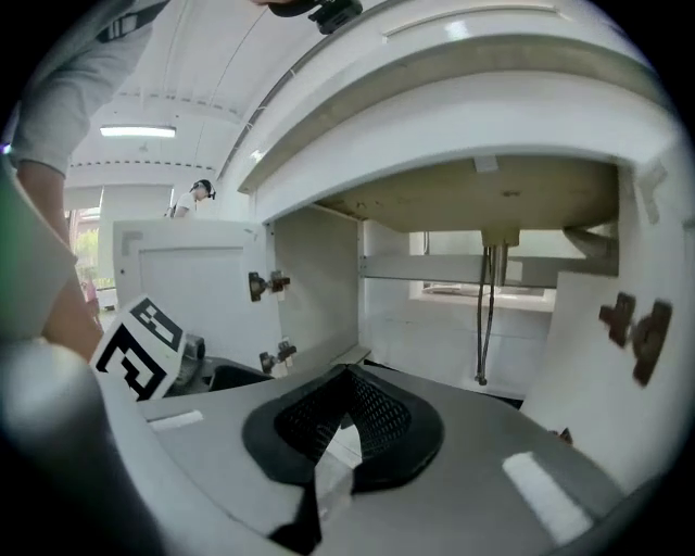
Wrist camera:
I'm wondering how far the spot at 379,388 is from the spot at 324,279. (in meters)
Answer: approximately 0.451 m
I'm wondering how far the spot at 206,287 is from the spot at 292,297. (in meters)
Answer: approximately 0.212 m
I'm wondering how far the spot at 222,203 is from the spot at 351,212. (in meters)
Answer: approximately 3.312 m
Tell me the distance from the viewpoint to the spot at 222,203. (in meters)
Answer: approximately 2.497 m
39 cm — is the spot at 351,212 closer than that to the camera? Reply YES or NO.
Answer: NO
